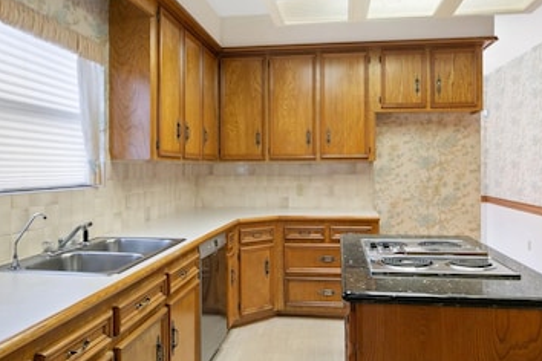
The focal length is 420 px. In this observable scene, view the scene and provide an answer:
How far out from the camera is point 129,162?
3019mm

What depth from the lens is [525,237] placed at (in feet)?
17.0

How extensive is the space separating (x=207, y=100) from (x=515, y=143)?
13.5 feet

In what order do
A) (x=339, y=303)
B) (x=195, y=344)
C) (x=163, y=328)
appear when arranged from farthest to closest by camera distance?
(x=339, y=303) → (x=195, y=344) → (x=163, y=328)

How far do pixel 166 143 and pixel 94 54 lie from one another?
0.72 m

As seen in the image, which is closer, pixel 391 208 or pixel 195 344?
pixel 195 344

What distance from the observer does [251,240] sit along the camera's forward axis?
362cm

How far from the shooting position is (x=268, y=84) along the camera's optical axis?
13.5ft

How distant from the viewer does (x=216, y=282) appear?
2980mm

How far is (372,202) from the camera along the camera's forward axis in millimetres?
4261

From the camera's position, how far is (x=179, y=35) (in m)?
3.25

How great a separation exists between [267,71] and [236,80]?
12.4 inches

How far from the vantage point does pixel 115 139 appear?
2768 millimetres

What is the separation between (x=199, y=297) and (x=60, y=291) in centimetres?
124

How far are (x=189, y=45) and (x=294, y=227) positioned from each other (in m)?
1.80

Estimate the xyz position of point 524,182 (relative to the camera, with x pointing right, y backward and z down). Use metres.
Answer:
(3.18, -5.25, 0.02)

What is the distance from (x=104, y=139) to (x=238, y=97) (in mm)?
1693

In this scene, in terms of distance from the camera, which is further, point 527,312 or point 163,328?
point 163,328

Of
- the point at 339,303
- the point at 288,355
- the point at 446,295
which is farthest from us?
the point at 339,303

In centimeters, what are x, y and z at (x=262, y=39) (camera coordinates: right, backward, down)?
(-8, -407, -138)

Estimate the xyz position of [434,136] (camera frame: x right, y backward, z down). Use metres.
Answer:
(1.64, -4.21, -0.44)

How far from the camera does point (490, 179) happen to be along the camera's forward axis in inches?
254

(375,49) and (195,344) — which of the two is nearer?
(195,344)
